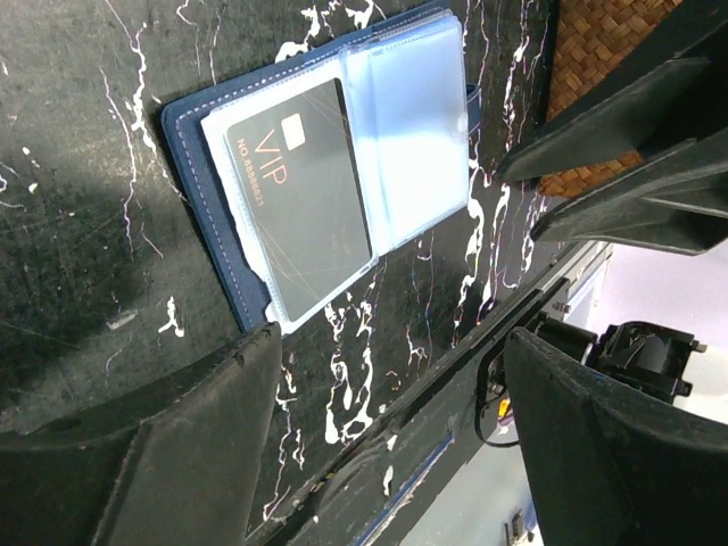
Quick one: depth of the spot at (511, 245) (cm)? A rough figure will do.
40 cm.
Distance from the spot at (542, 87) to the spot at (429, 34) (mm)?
182 mm.
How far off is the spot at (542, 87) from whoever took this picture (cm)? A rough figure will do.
36 cm.
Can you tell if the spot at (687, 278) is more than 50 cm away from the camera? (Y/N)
Y.
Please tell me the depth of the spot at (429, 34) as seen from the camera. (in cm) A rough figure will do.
21 cm.
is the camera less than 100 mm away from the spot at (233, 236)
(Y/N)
N.
